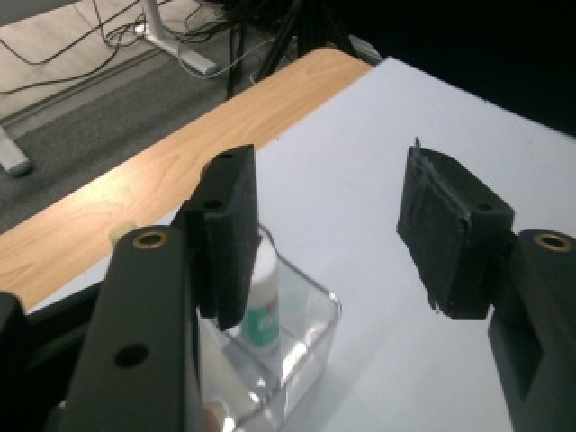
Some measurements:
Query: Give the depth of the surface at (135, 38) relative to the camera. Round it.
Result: 173 centimeters.
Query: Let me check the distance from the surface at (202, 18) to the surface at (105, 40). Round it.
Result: 44 centimeters.
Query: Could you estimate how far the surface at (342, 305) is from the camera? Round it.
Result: 27 centimeters.
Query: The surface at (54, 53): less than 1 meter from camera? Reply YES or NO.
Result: NO.
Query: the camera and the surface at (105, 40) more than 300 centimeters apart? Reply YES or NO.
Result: NO.
